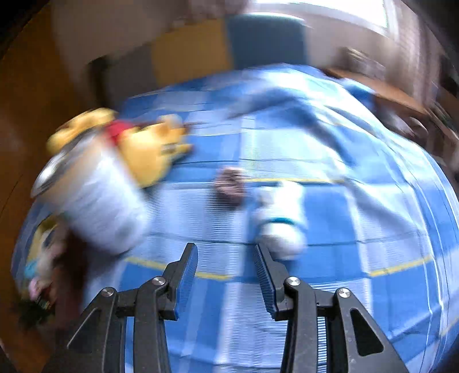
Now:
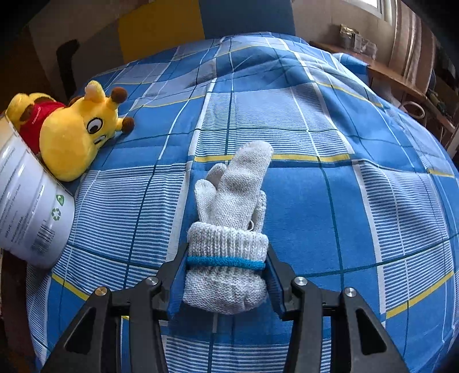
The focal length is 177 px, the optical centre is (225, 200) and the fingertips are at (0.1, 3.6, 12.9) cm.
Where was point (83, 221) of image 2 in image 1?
[166, 218]
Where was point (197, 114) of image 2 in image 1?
[238, 146]
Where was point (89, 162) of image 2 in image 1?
[164, 175]
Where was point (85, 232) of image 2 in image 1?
[167, 226]
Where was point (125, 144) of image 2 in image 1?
[189, 164]
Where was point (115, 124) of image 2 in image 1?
[181, 148]
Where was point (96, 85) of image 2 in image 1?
[172, 119]
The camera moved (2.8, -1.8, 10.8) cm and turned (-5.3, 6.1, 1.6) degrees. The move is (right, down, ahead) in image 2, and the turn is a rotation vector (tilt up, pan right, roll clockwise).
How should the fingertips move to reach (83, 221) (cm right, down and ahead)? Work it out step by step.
Same point in image 1: (166, 218)
Lens distortion: too large to triangulate
Depth ≈ 15.1 cm
Right of the camera ≈ -16.0 cm
Down from the camera ≈ 2.4 cm
Offset = (right, down, depth) − fingertips = (-16.0, 2.4, 15.1) − (0.1, 3.6, 12.9) = (-16.1, -1.2, 2.2) cm
Between the fingers? no
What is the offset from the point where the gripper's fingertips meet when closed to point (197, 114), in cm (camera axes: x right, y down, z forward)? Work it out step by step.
Same point in image 1: (238, 146)
Lens distortion: too large to triangulate
Depth ≈ 22.1 cm
Right of the camera ≈ -3.8 cm
Down from the camera ≈ -11.8 cm
Offset = (right, down, depth) − fingertips = (-3.8, -11.8, 22.1) − (0.1, 3.6, 12.9) = (-3.9, -15.4, 9.2) cm
Between the fingers? no
